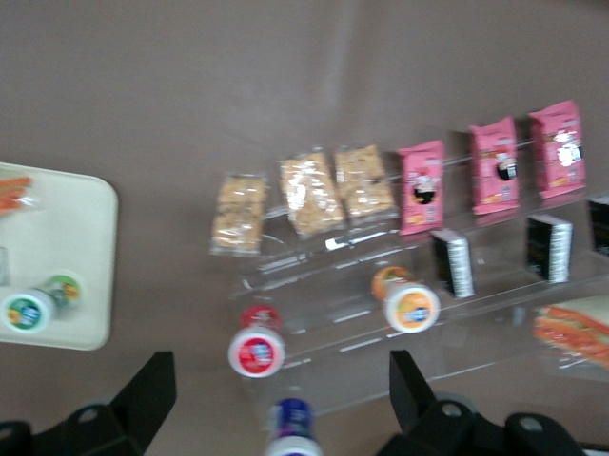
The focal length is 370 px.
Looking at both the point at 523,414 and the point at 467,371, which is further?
the point at 467,371

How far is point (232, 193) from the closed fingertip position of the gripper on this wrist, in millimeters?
377

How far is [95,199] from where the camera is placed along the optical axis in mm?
521

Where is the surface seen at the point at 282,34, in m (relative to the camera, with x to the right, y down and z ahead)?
(-0.036, -0.266, 0.499)

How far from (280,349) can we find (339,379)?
24.4 cm

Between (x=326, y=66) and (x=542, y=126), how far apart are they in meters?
0.301

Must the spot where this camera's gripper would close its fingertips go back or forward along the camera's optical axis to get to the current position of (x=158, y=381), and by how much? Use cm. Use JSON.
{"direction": "back", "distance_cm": 3.2}

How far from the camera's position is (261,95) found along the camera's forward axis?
1.679ft

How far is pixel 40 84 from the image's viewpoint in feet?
1.609

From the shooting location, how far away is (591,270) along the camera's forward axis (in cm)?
49.2

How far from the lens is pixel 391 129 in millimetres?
532

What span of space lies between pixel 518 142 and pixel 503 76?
0.099 metres

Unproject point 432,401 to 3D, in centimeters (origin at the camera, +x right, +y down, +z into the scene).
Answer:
(3.5, 4.9, 10.2)

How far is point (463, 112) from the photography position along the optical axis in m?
0.534

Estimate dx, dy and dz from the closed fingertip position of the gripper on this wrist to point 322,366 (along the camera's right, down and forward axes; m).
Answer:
(0.031, 0.170, 0.438)

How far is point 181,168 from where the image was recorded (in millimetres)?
523

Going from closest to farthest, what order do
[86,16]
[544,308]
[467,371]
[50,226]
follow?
[544,308] < [86,16] < [50,226] < [467,371]

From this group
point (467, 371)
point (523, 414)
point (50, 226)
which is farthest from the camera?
point (467, 371)

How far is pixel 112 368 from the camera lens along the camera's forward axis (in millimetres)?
572

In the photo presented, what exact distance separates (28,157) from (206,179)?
247 millimetres

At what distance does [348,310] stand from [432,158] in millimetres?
262

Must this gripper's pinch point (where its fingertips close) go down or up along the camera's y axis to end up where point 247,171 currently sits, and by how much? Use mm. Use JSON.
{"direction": "up", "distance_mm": 136}

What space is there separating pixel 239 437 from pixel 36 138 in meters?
0.553

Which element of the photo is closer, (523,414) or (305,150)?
(523,414)

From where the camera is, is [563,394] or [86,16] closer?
[86,16]

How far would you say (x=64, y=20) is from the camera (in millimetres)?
478

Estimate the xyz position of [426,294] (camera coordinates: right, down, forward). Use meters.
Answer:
(0.129, 0.073, 0.399)
